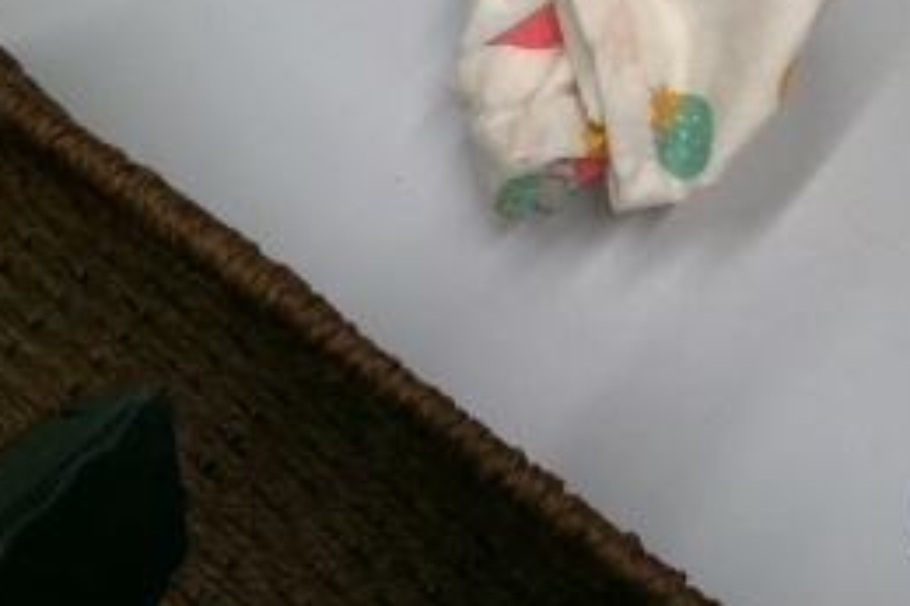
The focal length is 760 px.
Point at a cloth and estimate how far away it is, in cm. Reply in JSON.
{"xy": [628, 82], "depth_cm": 21.8}
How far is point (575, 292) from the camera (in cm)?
23.9
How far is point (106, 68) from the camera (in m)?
0.27
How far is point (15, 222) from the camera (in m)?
0.26
